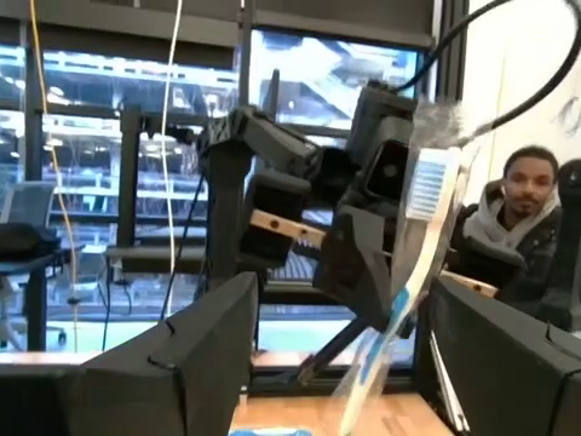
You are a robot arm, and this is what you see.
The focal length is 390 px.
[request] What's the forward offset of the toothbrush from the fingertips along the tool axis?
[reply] Roughly 6.2 centimetres
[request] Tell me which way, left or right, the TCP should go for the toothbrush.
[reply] Right
